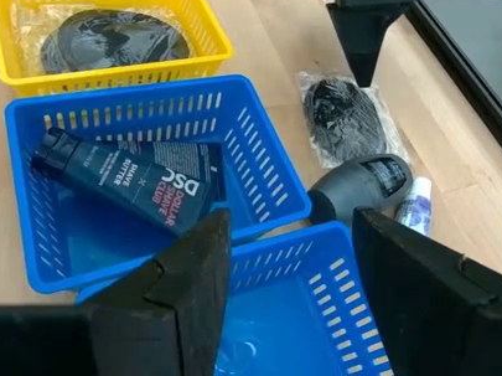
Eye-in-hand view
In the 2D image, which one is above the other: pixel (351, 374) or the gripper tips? In the 2D image, the gripper tips are above pixel (351, 374).
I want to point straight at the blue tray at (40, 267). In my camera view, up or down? Shift down, then it points at the blue tray at (40, 267).
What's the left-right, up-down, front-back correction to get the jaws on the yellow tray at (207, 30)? I'd say 4.6 cm left, 3.7 cm up and 23.2 cm forward.
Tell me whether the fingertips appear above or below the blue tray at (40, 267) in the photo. The fingertips appear above the blue tray at (40, 267) in the photo.
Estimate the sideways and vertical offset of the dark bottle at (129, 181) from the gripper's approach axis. In the gripper frame, pointing the fingers straight at the dark bottle at (129, 181) calls for a shift of 8.0 cm left and 3.7 cm down.
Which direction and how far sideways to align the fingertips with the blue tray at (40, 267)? For the blue tray at (40, 267): 10.9 cm left.
